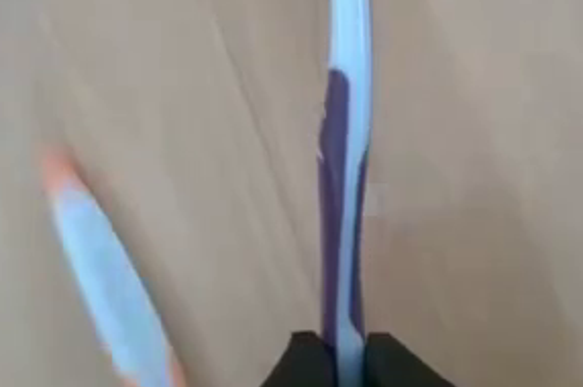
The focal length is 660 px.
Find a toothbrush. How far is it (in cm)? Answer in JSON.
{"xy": [131, 328], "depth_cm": 15.4}
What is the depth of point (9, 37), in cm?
16.3
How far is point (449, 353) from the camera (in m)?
0.135
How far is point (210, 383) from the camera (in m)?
0.149
